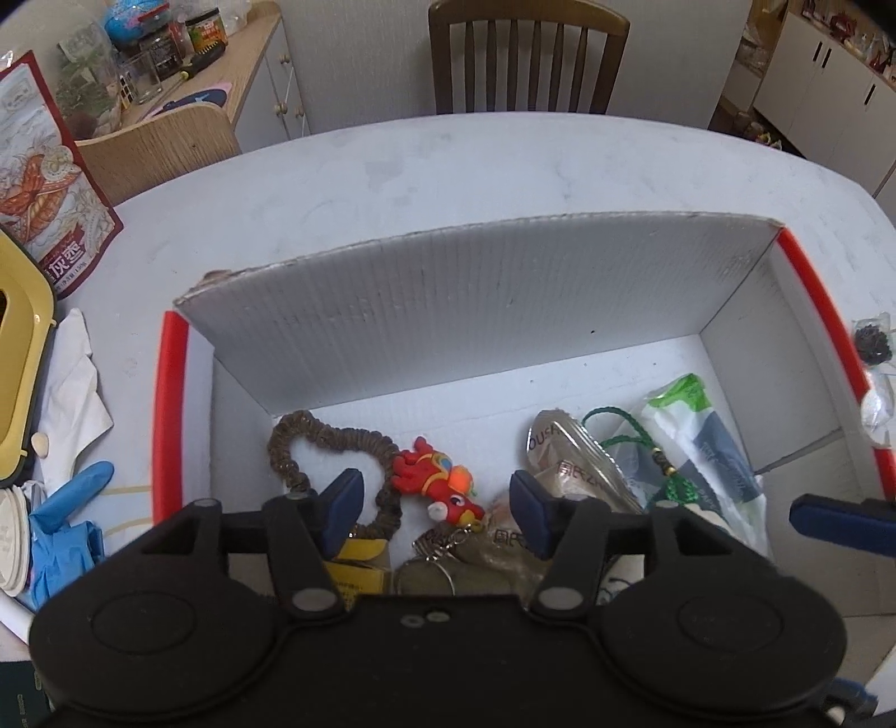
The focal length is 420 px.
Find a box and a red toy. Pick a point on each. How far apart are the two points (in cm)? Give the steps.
Box: at (449, 335), depth ≈ 18.7 cm
Red toy: at (424, 471), depth ≈ 18.1 cm
Difference across the image ≈ 6.1 cm
Depth difference = 18.7 - 18.1 = 0.6 cm
Total distance = sqrt(difference across the image^2 + depth difference^2) = sqrt(6.1^2 + 0.6^2) = 6.1 cm
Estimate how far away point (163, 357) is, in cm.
11.8
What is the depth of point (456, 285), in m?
0.159
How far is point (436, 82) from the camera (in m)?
0.729
